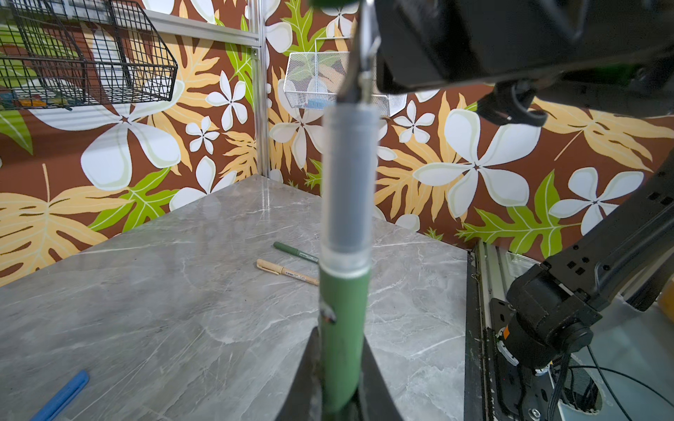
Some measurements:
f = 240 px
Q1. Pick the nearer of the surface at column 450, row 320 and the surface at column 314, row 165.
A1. the surface at column 450, row 320

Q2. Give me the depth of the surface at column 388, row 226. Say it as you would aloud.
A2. six hundred fifty-seven millimetres

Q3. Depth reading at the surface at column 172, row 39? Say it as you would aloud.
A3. five hundred seven millimetres

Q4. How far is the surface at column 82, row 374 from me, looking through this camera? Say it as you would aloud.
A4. two hundred ninety-one millimetres

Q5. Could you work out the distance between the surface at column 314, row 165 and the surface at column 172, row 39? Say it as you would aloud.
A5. four hundred forty-seven millimetres

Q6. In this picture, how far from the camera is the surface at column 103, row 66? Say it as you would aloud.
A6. four hundred four millimetres

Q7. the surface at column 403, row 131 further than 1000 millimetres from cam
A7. no

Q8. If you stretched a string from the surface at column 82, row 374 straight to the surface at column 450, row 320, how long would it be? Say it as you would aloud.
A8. five hundred thirty-eight millimetres

